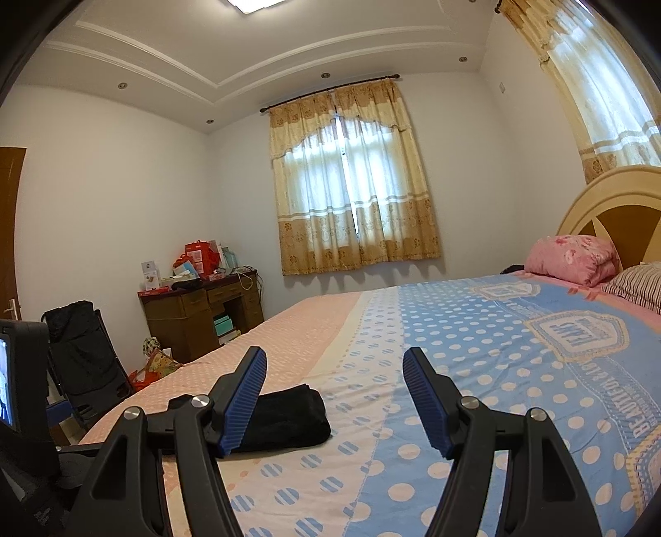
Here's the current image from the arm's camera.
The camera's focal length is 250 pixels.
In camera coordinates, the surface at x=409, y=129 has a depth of 2.0 meters.
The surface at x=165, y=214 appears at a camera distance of 2.0 meters.
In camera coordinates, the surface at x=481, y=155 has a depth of 1.9 meters.
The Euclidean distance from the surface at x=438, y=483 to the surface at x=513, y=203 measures 2.5 meters.
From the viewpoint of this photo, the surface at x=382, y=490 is 0.2 meters away.
